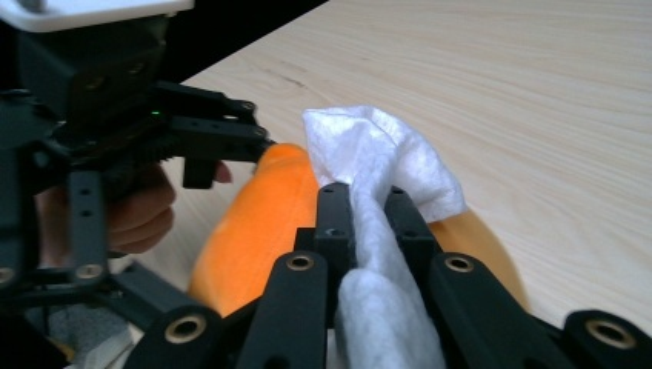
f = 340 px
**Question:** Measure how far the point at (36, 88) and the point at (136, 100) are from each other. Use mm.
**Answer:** 39

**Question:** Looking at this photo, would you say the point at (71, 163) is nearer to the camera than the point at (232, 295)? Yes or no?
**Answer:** no

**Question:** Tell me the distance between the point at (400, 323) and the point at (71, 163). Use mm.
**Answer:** 140

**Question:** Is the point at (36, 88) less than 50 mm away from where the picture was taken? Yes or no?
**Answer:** no

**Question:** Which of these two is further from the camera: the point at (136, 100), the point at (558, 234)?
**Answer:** point at (558, 234)

